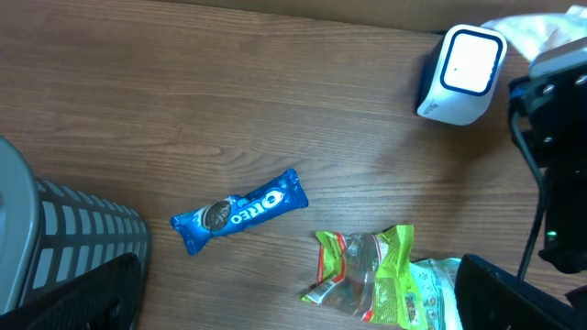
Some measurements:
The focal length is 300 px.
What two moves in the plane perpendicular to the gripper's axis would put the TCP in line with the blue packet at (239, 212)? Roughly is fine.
8 cm to the left and 17 cm down
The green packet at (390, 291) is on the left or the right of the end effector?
right
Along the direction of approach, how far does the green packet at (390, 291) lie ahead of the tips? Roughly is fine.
22 cm
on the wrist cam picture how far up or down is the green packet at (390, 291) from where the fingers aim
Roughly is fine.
26 cm down
